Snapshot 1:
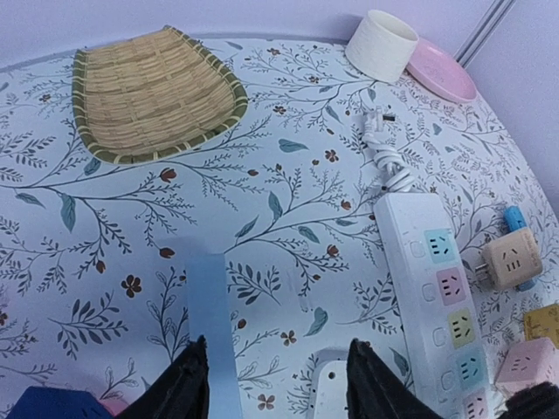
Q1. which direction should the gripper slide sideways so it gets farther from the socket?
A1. left

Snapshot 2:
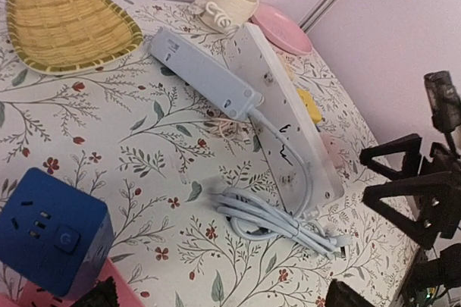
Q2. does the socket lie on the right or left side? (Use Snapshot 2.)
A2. left

